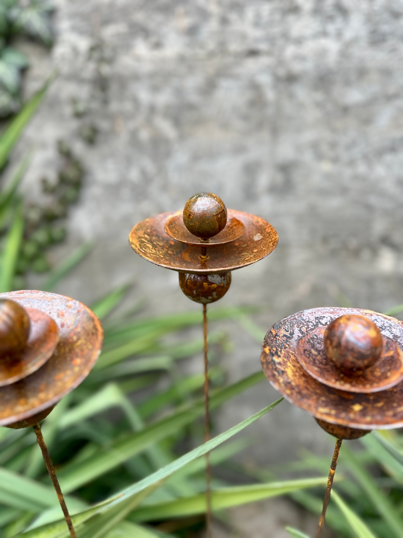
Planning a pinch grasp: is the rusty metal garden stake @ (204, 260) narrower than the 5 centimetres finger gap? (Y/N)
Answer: N
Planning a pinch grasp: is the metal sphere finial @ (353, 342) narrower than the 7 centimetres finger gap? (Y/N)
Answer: Y
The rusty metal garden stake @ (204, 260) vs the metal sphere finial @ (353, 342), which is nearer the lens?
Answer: the metal sphere finial
